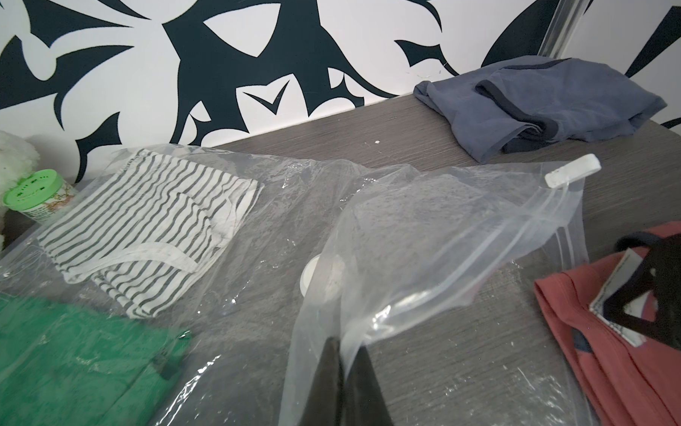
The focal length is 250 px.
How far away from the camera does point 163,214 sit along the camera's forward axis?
14.10 inches

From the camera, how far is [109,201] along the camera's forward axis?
379mm

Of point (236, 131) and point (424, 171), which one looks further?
point (236, 131)

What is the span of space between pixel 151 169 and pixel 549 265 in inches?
22.23

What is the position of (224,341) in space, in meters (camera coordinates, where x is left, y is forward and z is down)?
(0.118, 0.256, 0.122)

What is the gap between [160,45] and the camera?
0.38m

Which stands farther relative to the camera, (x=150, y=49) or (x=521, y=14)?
(x=521, y=14)

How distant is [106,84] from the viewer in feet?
1.28

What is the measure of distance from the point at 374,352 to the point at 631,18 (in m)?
0.70

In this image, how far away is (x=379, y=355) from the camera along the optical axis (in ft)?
0.77

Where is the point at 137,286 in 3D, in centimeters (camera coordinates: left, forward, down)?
(23.9, 29.5, 8.1)

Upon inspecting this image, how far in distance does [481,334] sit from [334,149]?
0.32 meters

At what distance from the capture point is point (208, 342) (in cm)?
25.6

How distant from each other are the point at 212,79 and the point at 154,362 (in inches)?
15.61

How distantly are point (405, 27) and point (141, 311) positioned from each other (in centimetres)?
57.1

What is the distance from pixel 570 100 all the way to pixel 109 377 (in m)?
0.68

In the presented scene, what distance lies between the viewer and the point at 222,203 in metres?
0.36

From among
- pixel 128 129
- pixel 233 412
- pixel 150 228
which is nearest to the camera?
pixel 233 412

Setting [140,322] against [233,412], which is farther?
[140,322]

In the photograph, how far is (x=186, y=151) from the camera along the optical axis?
1.438ft

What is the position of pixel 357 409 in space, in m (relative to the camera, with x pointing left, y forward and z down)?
(-0.004, 0.064, 0.046)

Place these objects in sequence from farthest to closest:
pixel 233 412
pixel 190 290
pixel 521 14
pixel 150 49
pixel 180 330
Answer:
pixel 521 14
pixel 150 49
pixel 190 290
pixel 180 330
pixel 233 412

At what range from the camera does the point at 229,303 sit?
27.8cm
